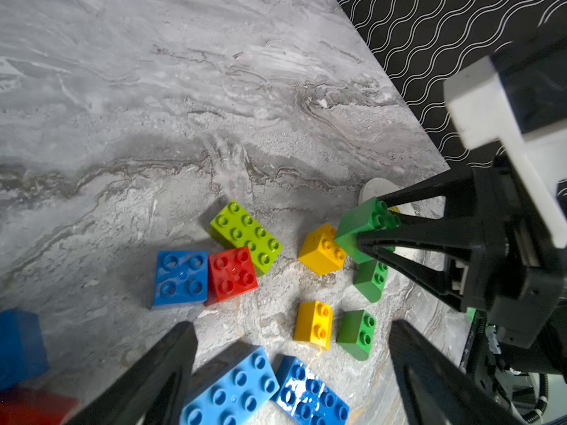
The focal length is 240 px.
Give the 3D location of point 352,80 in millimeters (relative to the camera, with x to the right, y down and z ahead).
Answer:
(139, -249, 462)

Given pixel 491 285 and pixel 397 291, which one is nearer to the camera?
pixel 491 285

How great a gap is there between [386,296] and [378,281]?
0.056 meters

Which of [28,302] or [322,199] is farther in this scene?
[322,199]

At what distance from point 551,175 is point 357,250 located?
0.411 ft

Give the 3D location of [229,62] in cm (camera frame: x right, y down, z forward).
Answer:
(-7.1, -18.8, 31.3)

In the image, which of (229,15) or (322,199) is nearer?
(322,199)

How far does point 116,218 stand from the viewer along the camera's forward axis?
19.1 centimetres

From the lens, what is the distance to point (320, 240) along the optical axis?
9.01 inches

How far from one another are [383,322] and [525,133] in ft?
0.787

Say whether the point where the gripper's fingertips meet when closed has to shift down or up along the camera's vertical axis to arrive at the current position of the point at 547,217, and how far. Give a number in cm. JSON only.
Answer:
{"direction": "up", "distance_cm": 4.4}

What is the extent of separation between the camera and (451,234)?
14.1cm

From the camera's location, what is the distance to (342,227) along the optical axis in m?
0.206

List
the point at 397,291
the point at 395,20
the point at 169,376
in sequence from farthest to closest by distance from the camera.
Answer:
the point at 395,20 > the point at 397,291 > the point at 169,376

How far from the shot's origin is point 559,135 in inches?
3.55

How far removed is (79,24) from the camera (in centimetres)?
23.2

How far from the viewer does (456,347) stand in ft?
1.062

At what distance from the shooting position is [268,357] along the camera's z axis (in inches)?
8.20

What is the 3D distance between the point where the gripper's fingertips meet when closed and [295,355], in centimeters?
14.3

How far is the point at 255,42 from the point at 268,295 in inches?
13.44

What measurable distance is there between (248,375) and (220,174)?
0.168 metres

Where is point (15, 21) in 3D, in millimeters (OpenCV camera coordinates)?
(-228, -153, 207)

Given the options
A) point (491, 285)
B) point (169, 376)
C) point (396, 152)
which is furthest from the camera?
point (396, 152)

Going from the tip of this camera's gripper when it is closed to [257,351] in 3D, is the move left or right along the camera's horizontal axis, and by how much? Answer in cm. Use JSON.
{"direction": "left", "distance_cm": 2.4}

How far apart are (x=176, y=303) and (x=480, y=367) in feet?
1.294

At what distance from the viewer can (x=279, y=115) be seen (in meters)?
0.322

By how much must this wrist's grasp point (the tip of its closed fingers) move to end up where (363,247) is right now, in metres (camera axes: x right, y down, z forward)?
(0.059, -0.021, 0.089)
